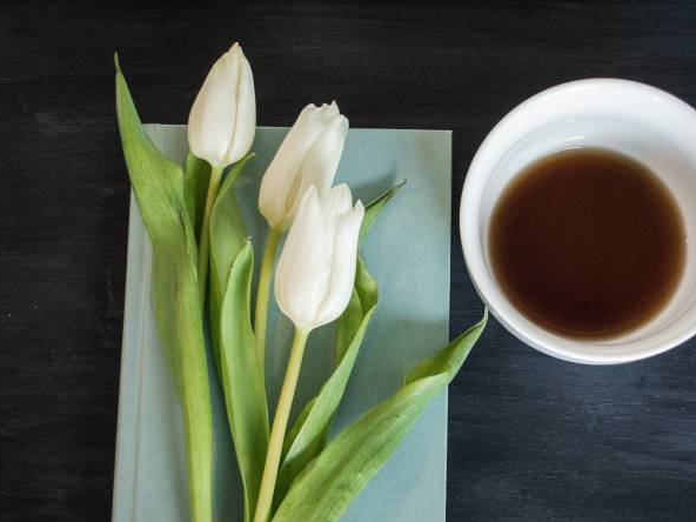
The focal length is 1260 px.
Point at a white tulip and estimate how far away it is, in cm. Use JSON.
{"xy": [319, 258], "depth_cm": 43.5}
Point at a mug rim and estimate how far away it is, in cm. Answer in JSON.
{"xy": [499, 295], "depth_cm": 44.6}
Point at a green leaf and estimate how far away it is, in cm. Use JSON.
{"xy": [345, 360], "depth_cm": 46.2}
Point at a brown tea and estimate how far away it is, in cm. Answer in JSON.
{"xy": [588, 242], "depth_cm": 49.6}
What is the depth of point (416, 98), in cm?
53.9
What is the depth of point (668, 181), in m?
0.49
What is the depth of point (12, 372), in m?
0.52
